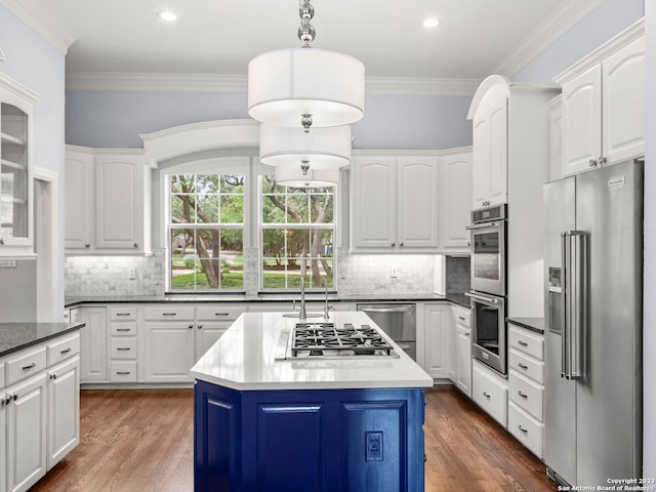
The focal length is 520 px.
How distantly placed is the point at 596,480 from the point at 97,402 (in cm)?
423

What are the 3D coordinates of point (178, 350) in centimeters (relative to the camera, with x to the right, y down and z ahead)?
(-152, 106, 536)

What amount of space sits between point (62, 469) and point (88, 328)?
209 centimetres

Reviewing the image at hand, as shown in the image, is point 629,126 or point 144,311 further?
point 144,311

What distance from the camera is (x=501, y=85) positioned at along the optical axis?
406cm

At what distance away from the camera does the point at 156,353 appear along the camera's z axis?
17.6ft

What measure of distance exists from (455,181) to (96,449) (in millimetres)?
4154

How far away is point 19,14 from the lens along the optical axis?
3.92 metres

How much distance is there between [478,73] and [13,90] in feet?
14.7

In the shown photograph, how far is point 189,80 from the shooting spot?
5.81 meters

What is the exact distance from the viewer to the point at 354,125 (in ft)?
19.7

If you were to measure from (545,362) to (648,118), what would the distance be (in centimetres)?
164

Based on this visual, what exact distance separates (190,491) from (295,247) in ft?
11.2

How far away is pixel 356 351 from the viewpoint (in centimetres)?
267

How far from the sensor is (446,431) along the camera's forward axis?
4184mm

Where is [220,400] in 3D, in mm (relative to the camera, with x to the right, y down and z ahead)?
(-463, 666, 2266)

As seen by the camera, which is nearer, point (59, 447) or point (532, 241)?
point (59, 447)

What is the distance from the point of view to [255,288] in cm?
600

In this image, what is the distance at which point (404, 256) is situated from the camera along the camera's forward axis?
6070 millimetres

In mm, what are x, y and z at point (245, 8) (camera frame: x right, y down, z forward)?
(-654, -1882, 4160)

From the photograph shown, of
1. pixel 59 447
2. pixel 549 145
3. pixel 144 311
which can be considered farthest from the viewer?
pixel 144 311

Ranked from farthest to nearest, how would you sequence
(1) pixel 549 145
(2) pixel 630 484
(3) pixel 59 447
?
(1) pixel 549 145
(3) pixel 59 447
(2) pixel 630 484
